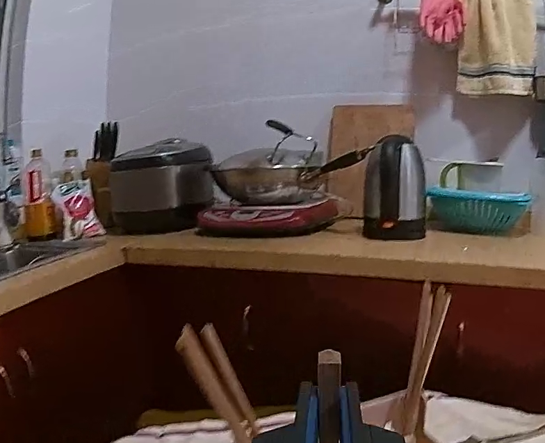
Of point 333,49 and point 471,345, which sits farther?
point 333,49

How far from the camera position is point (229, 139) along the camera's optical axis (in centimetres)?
148.4

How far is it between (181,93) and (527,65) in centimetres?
117.6

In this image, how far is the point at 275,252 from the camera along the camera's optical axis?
843 millimetres

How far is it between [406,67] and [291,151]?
0.524 m

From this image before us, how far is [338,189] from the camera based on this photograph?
1285mm

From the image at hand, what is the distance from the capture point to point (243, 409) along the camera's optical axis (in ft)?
1.051

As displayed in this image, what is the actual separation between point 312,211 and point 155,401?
2.110 feet

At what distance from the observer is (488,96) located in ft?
3.789

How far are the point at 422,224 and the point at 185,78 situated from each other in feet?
3.434

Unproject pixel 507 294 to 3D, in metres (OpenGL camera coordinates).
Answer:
(0.426, -0.123, -0.690)

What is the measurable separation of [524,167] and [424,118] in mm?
344

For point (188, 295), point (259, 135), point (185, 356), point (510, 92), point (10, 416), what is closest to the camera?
point (185, 356)

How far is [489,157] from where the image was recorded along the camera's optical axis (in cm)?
117.7

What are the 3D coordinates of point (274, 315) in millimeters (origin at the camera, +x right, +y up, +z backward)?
(2, -192, -869)

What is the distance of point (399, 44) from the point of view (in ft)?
4.061

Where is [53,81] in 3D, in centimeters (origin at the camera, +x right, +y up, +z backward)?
(-81.9, 54.6, -139.6)

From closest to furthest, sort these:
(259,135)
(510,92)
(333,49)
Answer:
1. (510,92)
2. (333,49)
3. (259,135)

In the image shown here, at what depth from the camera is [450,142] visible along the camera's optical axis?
1217 millimetres

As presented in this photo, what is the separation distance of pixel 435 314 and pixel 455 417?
0.312 meters

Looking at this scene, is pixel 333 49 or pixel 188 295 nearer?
pixel 188 295

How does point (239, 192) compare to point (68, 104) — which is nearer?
point (239, 192)

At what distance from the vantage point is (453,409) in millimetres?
580
